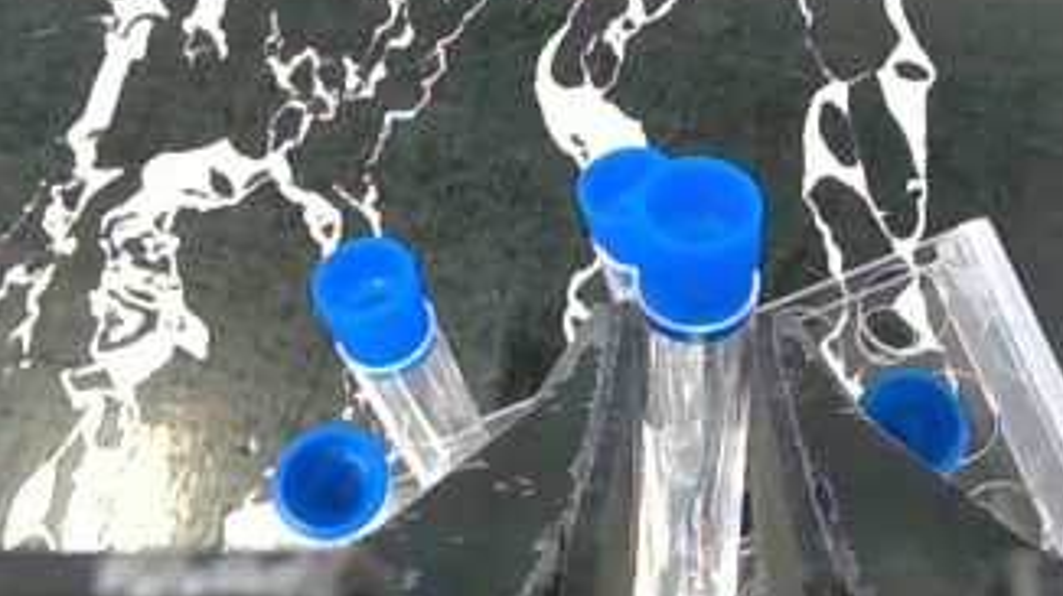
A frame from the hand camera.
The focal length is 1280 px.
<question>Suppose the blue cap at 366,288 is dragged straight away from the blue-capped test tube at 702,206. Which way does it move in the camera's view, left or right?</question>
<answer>left</answer>
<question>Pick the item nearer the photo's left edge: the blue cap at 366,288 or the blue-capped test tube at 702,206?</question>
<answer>the blue cap</answer>
